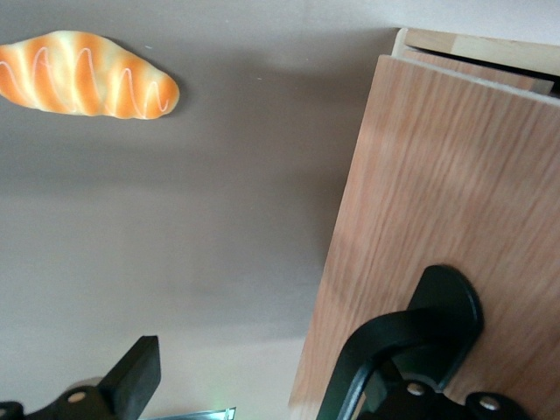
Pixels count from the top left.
tool-frame up/down offset to the orange striped bread roll: 139 mm up
the orange striped bread roll offset from the jaw tips along pointing direction: 110 mm
the orange striped bread roll L-R distance from jaws: 132 mm to the left
